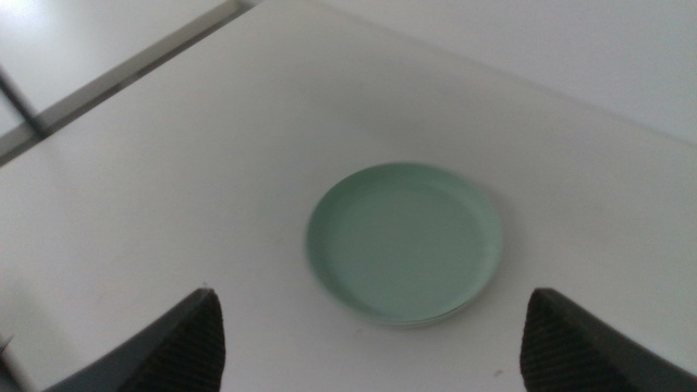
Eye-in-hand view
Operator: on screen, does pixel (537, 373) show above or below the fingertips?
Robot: Below
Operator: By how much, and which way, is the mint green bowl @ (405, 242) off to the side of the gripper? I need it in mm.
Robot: Right by 51 mm
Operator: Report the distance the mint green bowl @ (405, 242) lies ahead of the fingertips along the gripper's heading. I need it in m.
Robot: 0.344 m
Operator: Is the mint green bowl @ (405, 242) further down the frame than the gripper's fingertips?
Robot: No
